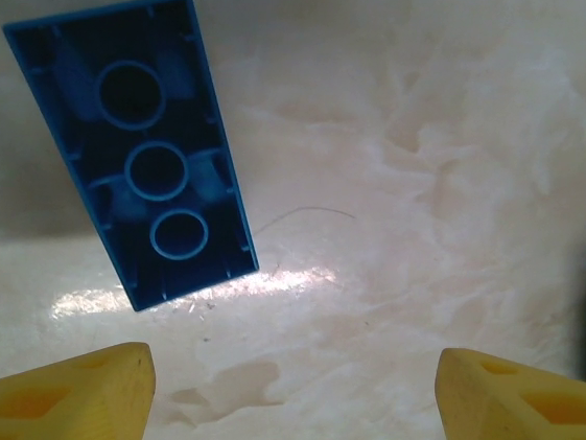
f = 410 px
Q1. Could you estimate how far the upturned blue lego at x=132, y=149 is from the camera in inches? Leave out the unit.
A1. 3.4

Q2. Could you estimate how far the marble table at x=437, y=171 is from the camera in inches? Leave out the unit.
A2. 5.5

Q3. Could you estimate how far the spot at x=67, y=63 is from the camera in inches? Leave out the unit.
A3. 3.2

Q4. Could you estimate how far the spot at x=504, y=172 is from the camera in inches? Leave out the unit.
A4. 5.9

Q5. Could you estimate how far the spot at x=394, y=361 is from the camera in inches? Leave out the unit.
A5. 7.0

